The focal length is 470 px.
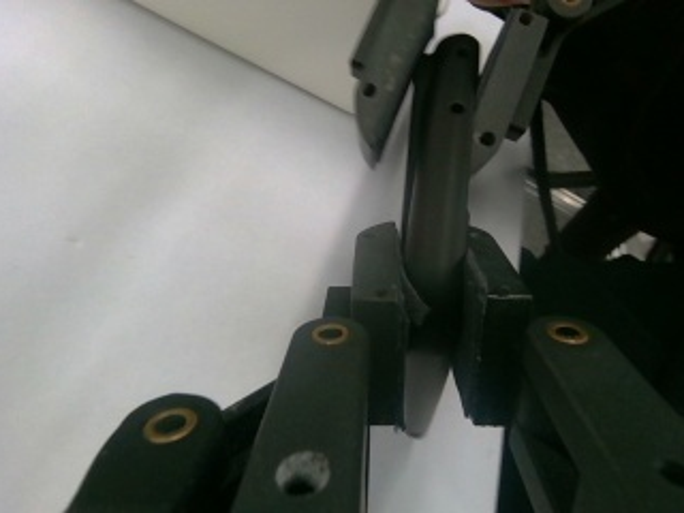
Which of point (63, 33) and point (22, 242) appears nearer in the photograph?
point (22, 242)

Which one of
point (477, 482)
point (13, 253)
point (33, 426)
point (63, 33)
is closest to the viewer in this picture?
point (33, 426)

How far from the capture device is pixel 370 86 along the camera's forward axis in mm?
103

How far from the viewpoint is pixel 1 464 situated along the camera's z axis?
0.18 m

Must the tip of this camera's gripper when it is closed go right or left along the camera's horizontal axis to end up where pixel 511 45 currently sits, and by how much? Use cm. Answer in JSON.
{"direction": "right", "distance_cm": 2.1}

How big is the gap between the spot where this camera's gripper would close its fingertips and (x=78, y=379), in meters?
0.17

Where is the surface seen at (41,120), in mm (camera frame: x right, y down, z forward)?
(-156, -71, 251)

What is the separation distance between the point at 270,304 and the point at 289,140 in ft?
0.37

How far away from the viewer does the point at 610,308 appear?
318 millimetres

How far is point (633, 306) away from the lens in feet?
1.04

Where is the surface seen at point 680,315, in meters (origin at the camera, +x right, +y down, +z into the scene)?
(0.237, 0.041, 0.307)

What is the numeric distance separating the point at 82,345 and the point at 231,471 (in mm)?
179

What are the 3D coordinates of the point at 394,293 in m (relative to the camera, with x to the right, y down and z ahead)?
(0.009, 0.006, 0.080)

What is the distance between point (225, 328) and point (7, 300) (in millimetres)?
92

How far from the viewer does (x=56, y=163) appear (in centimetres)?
24.3

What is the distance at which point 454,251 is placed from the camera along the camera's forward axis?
9.1cm

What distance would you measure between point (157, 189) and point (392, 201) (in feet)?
0.47

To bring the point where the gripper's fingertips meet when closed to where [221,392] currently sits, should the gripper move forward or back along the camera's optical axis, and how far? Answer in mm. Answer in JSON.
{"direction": "forward", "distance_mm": 111}

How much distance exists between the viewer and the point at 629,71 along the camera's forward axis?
0.761ft

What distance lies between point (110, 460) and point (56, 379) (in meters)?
0.18

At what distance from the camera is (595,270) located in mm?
335

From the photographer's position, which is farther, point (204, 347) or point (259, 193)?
point (259, 193)

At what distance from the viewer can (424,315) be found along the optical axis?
0.09 m

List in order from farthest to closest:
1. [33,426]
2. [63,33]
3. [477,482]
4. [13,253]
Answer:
[63,33]
[477,482]
[13,253]
[33,426]

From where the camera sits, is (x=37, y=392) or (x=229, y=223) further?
(x=229, y=223)

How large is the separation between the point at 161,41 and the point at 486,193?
9.65 inches

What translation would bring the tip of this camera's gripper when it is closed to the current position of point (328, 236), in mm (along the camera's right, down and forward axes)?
(-25, -14, 169)
